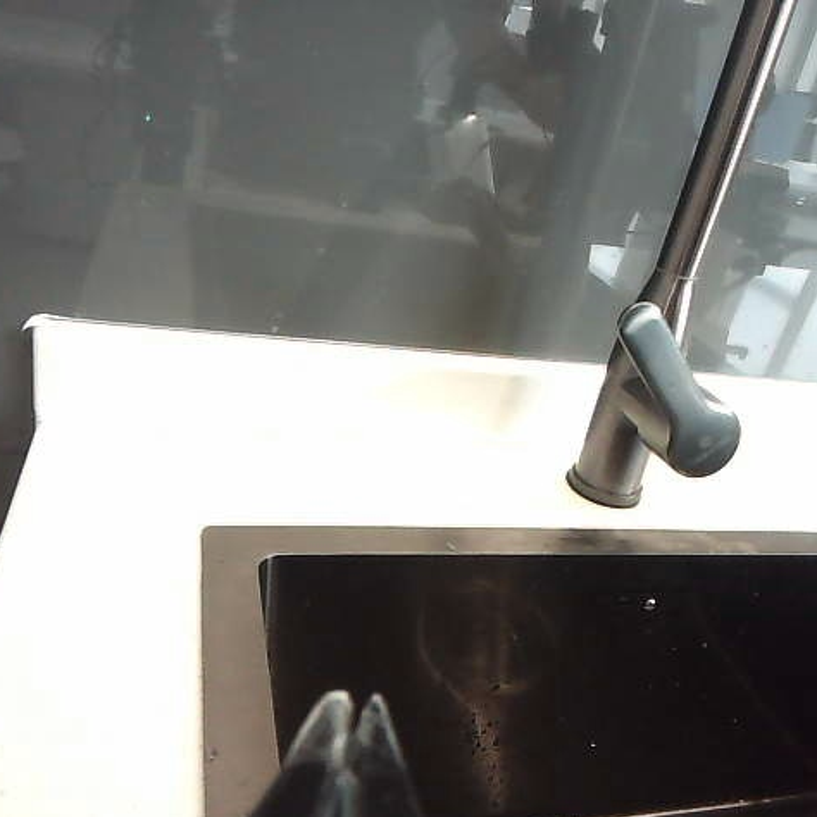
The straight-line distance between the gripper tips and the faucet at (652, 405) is 34.3 cm.
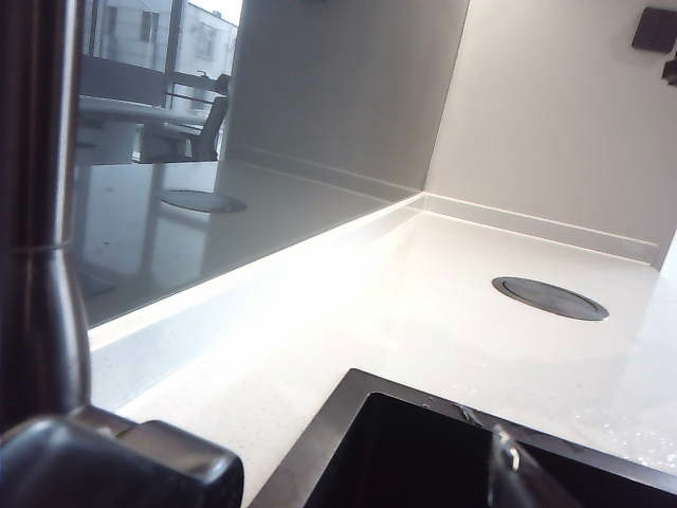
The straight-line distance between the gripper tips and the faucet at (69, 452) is 4.0 cm.
